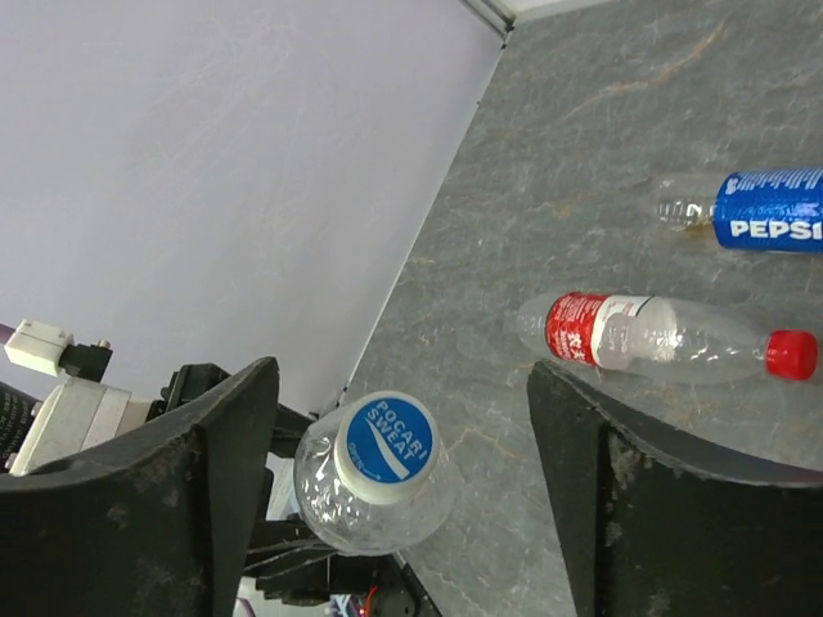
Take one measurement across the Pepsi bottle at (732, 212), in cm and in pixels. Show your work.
Real size ≈ 5.3 cm
Edges: (732, 174), (732, 247)
Size in pixels = 247 − 174 = 73 px
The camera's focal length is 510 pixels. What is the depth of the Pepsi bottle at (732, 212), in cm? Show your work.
Distance = focal length × real size ÷ size in pixels = 510 × 5.3 ÷ 73 = 37.0 cm
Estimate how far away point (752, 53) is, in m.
0.438
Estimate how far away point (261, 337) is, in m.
0.789
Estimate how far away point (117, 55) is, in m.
0.596
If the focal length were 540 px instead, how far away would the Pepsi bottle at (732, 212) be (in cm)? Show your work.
Distance = focal length × real size ÷ size in pixels = 540 × 5.3 ÷ 73 = 39.2 cm
